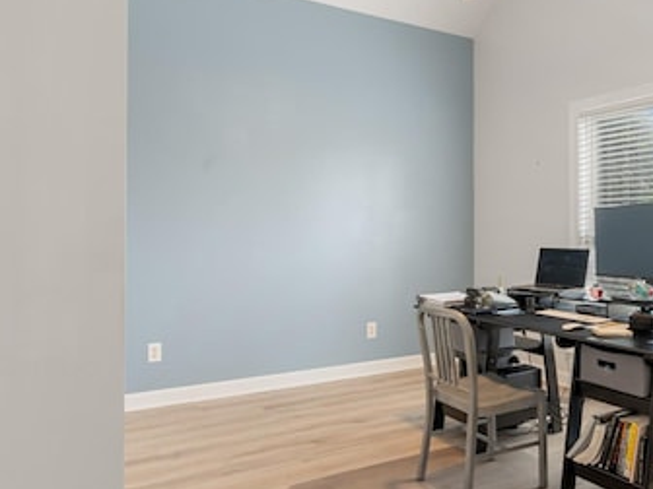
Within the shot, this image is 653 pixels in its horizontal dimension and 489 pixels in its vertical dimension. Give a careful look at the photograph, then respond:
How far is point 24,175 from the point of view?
1.55 metres

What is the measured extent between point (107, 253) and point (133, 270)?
246cm

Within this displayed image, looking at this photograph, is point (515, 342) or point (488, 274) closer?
point (515, 342)

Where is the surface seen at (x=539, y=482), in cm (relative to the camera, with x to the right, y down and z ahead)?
(97, 108, 249)

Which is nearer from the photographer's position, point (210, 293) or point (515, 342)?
point (515, 342)

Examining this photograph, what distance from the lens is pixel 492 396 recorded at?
243cm

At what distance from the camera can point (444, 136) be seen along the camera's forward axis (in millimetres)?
4912

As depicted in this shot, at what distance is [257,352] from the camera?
4301mm

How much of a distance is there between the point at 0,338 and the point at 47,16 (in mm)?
806

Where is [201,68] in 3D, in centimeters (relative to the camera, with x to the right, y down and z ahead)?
(-82, -121, 409)

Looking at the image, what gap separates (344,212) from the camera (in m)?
4.57

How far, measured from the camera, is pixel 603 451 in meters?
2.24

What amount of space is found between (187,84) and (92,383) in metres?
2.86

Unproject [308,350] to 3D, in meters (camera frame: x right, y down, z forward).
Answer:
(-0.11, 0.80, 4.46)

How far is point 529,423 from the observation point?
325 centimetres

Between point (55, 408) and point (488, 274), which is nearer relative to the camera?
point (55, 408)

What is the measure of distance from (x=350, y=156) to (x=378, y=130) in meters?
0.33

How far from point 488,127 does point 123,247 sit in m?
3.92

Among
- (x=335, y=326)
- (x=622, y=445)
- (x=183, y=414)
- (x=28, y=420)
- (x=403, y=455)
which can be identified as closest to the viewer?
(x=28, y=420)

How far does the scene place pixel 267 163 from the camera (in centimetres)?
431

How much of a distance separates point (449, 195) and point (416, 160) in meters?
0.45

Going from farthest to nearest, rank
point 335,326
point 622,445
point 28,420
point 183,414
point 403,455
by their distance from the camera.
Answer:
point 335,326 → point 183,414 → point 403,455 → point 622,445 → point 28,420

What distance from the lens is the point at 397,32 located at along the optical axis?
4.70m
